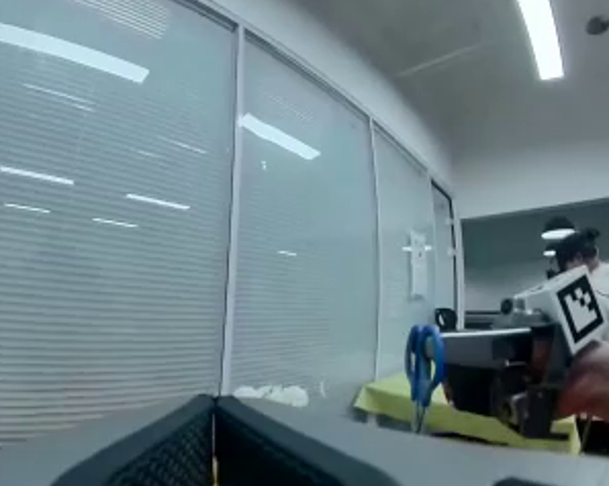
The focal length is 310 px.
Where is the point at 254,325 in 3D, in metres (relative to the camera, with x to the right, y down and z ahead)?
(-0.174, 0.305, 1.105)

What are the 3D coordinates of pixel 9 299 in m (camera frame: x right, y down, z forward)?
(-0.688, 0.140, 0.505)

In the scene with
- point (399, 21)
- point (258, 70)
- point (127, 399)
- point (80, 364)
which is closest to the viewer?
point (80, 364)

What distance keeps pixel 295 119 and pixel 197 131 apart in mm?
585

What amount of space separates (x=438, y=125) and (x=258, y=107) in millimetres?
3031

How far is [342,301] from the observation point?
5.163 feet

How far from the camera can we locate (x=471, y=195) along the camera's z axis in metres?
3.733

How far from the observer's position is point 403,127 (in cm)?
264.1

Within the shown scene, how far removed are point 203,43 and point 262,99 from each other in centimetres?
34.3

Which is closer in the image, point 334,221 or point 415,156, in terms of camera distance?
point 334,221

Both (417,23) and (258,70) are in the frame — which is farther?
(417,23)

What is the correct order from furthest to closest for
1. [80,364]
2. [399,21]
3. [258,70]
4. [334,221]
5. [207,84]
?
[399,21], [334,221], [258,70], [207,84], [80,364]

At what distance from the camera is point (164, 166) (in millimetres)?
887

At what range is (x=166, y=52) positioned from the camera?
931 mm

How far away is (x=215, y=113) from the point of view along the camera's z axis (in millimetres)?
1072

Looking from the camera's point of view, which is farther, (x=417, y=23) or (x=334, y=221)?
(x=417, y=23)

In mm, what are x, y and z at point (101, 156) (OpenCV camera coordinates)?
(-559, -258, 725)

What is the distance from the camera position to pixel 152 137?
2.826ft

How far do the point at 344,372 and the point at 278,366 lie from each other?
1.632 feet

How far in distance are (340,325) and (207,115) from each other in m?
1.135

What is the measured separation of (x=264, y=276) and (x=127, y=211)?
0.569 meters

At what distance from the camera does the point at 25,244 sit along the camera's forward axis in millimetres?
550

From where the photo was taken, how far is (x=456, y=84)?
362.1 centimetres
